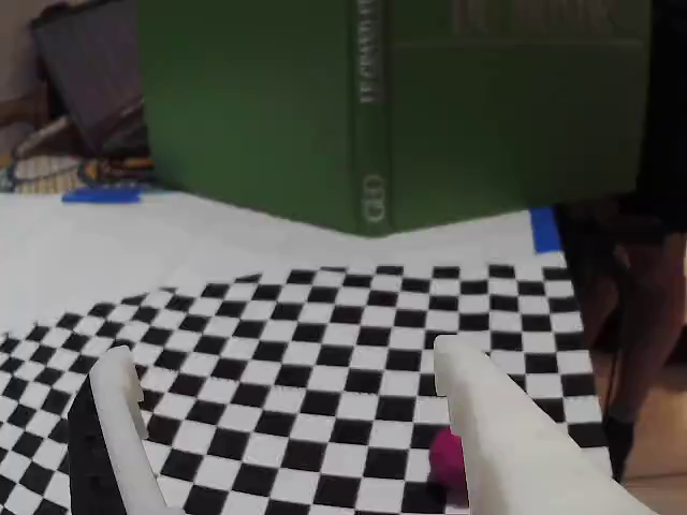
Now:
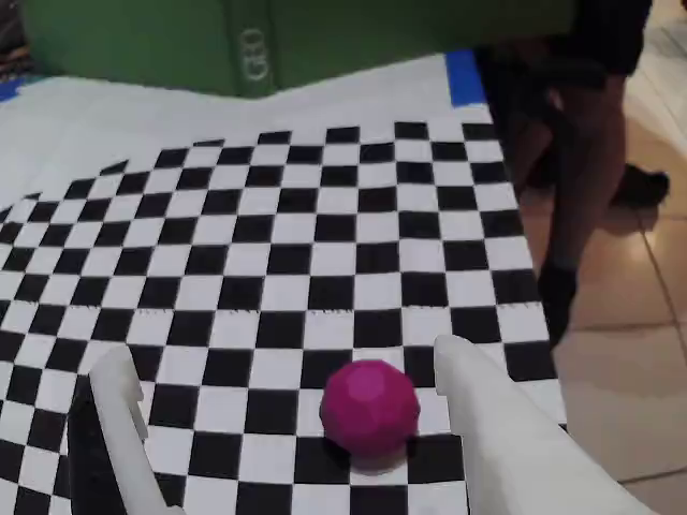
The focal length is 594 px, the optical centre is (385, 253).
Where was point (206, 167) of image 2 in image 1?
[332, 287]
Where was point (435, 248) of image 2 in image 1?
[518, 357]
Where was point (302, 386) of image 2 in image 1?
[411, 447]
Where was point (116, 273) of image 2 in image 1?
[253, 357]
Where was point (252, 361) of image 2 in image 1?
[369, 428]
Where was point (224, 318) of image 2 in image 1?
[347, 397]
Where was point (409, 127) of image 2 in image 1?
[500, 268]
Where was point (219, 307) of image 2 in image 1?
[345, 389]
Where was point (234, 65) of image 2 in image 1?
[356, 207]
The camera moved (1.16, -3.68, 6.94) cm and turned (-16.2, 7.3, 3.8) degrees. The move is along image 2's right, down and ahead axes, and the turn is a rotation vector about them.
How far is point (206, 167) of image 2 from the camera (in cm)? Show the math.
In image 1: (332, 287)
Lens distortion: too large to triangulate
Depth by eye ≈ 31.8 cm
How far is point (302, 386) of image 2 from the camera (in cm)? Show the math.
In image 1: (411, 447)
Lens distortion: too large to triangulate
Depth by eye ≈ 22.1 cm
